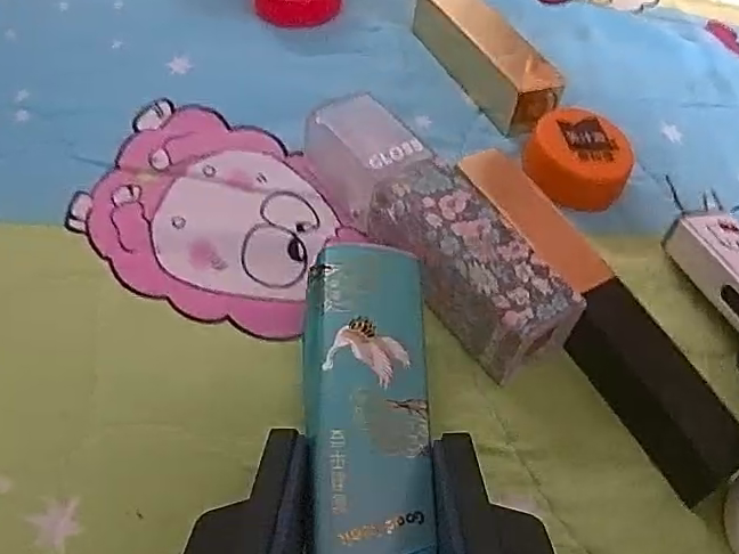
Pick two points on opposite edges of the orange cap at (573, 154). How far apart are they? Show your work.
Real size ~ 3.0 cm
Edge pixels: (533, 126), (623, 191)
Size in pixels = sqrt((623 - 533)**2 + (191 - 126)**2) = 111 px
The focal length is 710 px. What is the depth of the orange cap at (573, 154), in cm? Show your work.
Depth = focal length * real size / size in pixels = 710 * 3.0 / 111 = 19.2 cm
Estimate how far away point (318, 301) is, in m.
0.135
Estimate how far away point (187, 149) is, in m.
0.181
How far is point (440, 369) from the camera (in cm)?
14.9
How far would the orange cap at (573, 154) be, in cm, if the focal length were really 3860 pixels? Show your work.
Depth = focal length * real size / size in pixels = 3860 * 3.0 / 111 = 104.3 cm
